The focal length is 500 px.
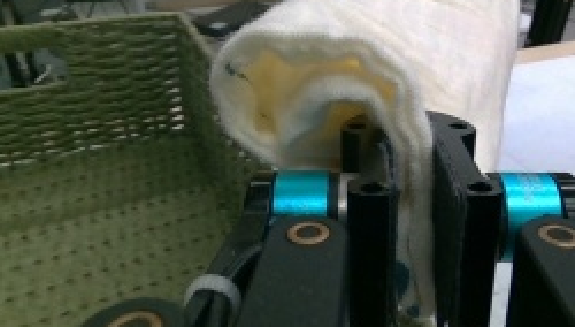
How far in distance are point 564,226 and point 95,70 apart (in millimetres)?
404

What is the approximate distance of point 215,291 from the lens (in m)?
0.068

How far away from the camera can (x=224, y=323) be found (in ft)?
0.210

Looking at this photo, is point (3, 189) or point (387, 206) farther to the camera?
point (3, 189)

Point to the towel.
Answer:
(408,37)

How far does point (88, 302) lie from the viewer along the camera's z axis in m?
0.324

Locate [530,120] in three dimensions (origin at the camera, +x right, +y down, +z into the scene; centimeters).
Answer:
(26.7, -4.6, 51.8)

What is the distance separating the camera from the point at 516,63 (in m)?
0.642

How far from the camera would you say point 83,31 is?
0.394m

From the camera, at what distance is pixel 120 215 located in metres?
0.385

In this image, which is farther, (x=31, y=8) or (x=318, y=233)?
(x=31, y=8)

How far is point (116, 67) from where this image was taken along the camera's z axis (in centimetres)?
42.0

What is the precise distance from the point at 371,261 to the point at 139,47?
0.377 meters

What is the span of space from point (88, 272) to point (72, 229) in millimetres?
46

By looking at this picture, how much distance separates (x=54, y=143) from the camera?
1.431 ft

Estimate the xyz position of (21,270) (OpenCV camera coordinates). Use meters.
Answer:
(-0.166, 0.067, 0.346)

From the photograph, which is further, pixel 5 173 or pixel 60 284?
pixel 5 173

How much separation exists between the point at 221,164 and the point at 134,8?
1.642 meters

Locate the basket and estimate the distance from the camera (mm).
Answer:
[17, 201], 399 mm
